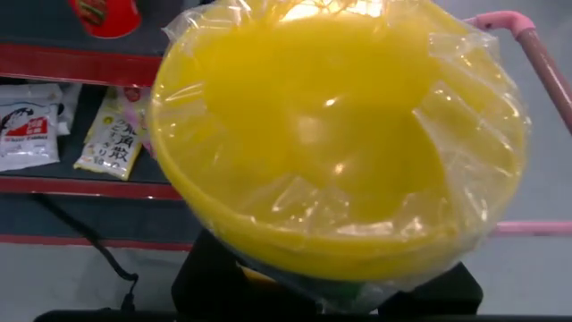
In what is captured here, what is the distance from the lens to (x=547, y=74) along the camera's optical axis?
47.7cm

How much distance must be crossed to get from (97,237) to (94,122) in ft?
1.587

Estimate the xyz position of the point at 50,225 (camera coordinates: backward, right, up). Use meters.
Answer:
(-1.028, -0.816, -0.222)

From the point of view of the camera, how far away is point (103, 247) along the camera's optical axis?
3.449 ft

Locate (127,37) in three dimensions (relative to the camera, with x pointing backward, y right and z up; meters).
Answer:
(-0.361, -0.193, 0.154)

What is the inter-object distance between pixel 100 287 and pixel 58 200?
1.133 ft

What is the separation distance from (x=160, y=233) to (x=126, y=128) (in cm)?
45.5

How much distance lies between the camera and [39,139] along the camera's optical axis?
707 mm

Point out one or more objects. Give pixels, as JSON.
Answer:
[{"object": "yellow-lid can", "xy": [340, 134]}]

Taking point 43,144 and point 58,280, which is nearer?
point 43,144

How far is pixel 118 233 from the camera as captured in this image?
1.036 m

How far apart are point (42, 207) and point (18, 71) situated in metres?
0.913

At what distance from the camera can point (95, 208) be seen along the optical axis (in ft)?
3.483

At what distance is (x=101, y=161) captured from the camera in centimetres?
70.4

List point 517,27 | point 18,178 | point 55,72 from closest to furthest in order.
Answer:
1. point 55,72
2. point 517,27
3. point 18,178

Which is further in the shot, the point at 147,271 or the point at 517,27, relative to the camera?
the point at 147,271

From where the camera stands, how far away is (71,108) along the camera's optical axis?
77.2 cm

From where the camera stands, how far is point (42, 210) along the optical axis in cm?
104.5
